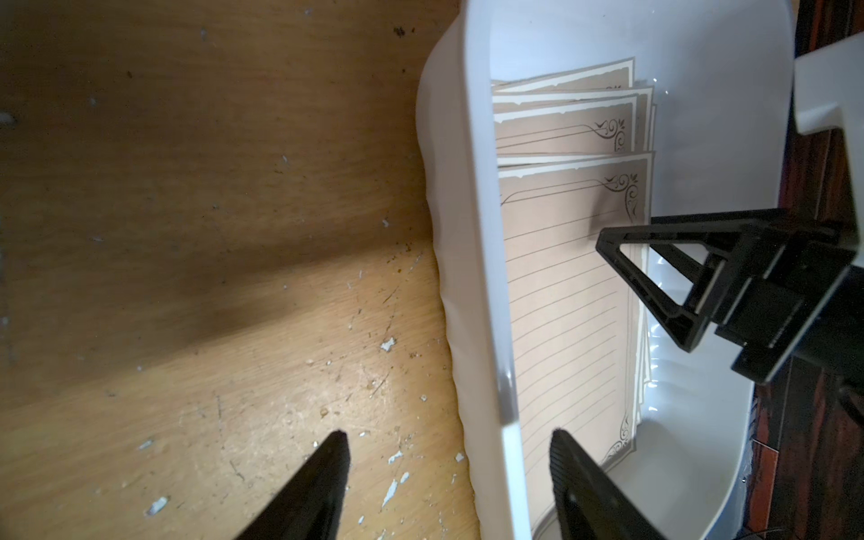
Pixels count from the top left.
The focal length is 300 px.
To touch the white storage box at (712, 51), the robot must shift its gripper 160 millimetres right, 118 millimetres up and 154 millimetres forward.
The remaining forward travel before the fingers are even with the paper at (574, 306) is 119 millimetres.
The paper at (574, 306) lies to the gripper's right.
